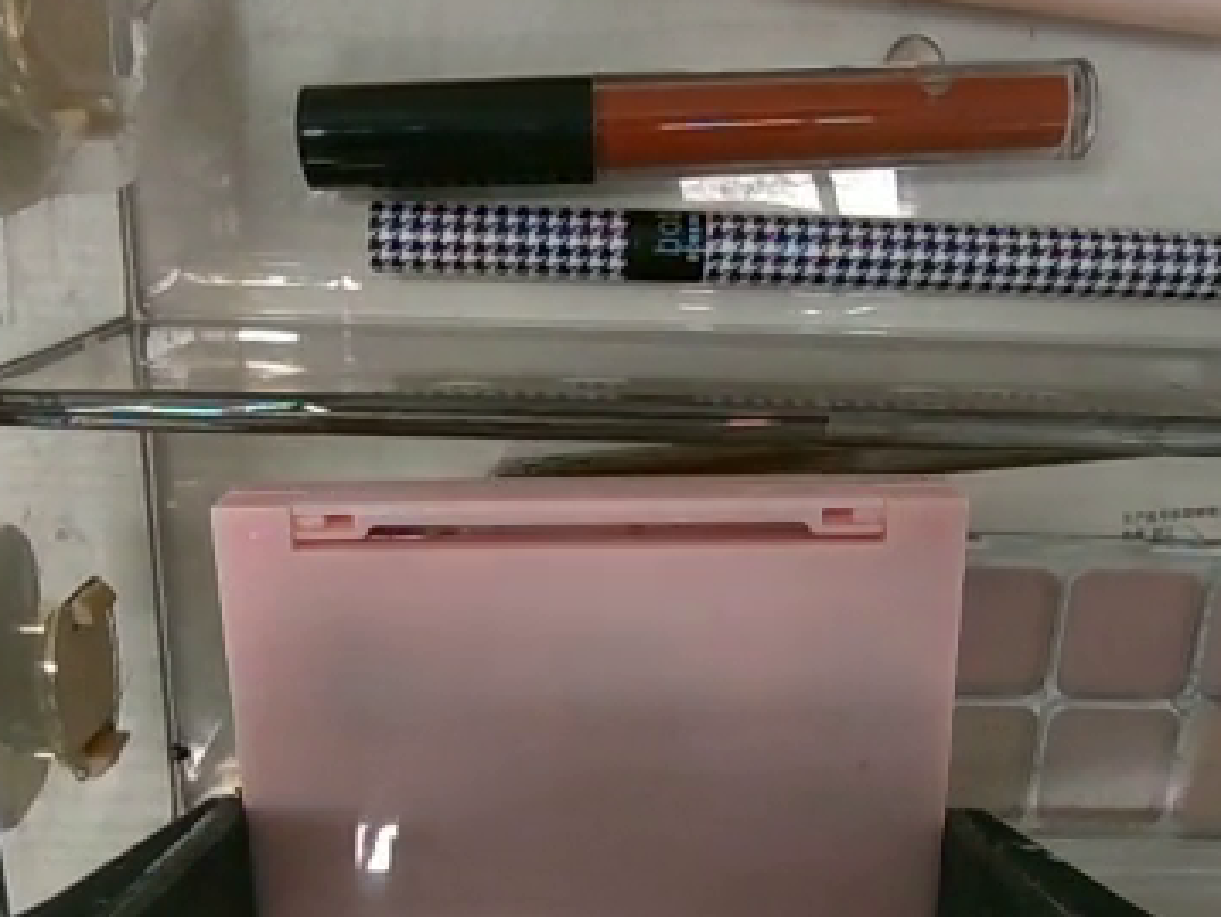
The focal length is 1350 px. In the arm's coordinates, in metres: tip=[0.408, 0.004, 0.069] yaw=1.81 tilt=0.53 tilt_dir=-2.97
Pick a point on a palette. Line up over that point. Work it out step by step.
Palette: at (1219, 703)
Where the gripper would land: (592, 833)
Gap right in the picture ≈ 0.093 m
Gap up in the picture ≈ -0.004 m
Picture right, in the arm's axes = (cos(yaw), sin(yaw)) = (cos(1.81), sin(1.81)) = (-0.237, 0.972)
Picture up, in the arm's axes = (-sin(yaw), cos(yaw)) = (-0.972, -0.237)
Move = gap right × picture right + gap up × picture up = 0.093 × (-0.237, 0.972) + (-0.004) × (-0.972, -0.237) = (-0.018, 0.091) m
Target = tip + move = (0.408, 0.004) + (-0.018, 0.091) = (0.390, 0.095) m
Length of the move = √((-0.018)² + 0.091²) = 0.093 m
Lined up already (within 0.02 m)? 0.093 ≥ 0.02, so no
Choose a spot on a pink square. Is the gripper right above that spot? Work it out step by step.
Pink square: at (591, 686)
Where the gripper would land: (592, 833)
Gap right in the picture ≈ 0.000 m
Gap up in the picture ≈ 0.021 m
Picture right, in the arm's axes = (cos(yaw), sin(yaw)) = (cos(1.81), sin(1.81)) = (-0.237, 0.972)
Picture up, in the arm's axes = (-sin(yaw), cos(yaw)) = (-0.972, -0.237)
Move = gap right × picture right + gap up × picture up = 0.000 × (-0.237, 0.972) + 0.021 × (-0.972, -0.237) = (-0.020, -0.005) m
Target = tip + move = (0.408, 0.004) + (-0.020, -0.005) = (0.388, -0.001) m
Length of the move = √((-0.020)² + (-0.005)²) = 0.021 m
Lined up (within 0.02 m)? 0.021 ≥ 0.02, so no
